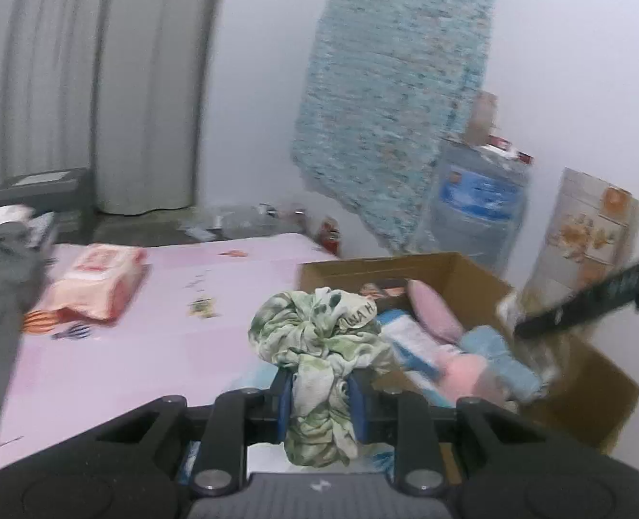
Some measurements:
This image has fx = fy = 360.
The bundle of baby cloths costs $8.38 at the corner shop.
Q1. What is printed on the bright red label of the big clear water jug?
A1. The jug's label is blue, not red.

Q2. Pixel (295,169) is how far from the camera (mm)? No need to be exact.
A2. 2256 millimetres.

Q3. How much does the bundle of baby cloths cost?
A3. The bundle costs $8.38.

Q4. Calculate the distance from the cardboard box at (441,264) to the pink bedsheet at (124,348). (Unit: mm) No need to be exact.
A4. 495 millimetres.

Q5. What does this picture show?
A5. A black gripper holds a bunched green-and-white patterned cloth in front of an open cardboard box and a pink sheet.

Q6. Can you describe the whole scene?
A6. A black gripper in the foreground grasps a crumpled green-and-white cloth, with an open cardboard box of soft pink and blue items just behind it. A pink sheet with a plastic-wrapped pack on it spreads out to the left. In the background are grey curtains, a pale wall with a blue patterned cloth hanging on it, and a large clear water jug.

